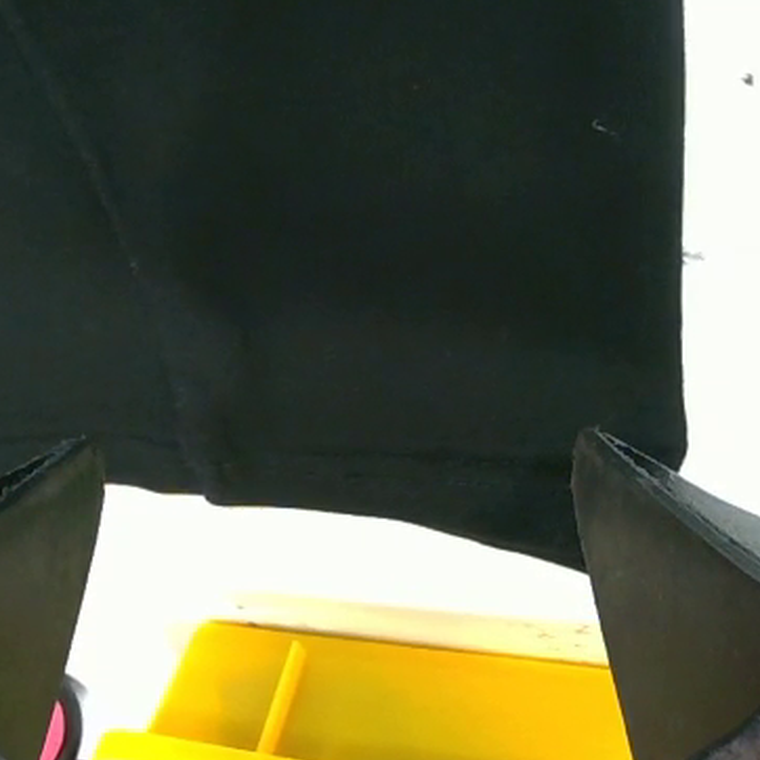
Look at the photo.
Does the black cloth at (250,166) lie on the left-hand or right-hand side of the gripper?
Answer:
Left, judging by the image.
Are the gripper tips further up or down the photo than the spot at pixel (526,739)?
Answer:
In the photo, the gripper tips appear further up.
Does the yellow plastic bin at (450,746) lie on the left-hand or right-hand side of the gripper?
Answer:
Right, judging by the image.
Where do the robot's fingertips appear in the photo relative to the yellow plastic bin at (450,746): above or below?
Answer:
The robot's fingertips appear above the yellow plastic bin at (450,746) in the photo.
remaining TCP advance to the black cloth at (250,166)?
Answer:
Roughly 2.1in.
